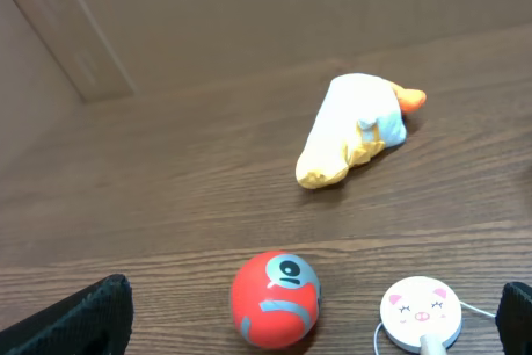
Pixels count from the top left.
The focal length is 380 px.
Not the length, the width: how wide is the white-and-yellow plush duck? Use a full sentence.

For the white-and-yellow plush duck, the width is 7.2 centimetres.

Find a small pig-face rattle drum and give the pixel.

x=420, y=311

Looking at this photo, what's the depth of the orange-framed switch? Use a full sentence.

I'd need a view that shows the orange-framed switch, and this one doesn't.

distance from camera to the red ball? Use a full sentence.

From the lens, the red ball is about 21.9 centimetres away.

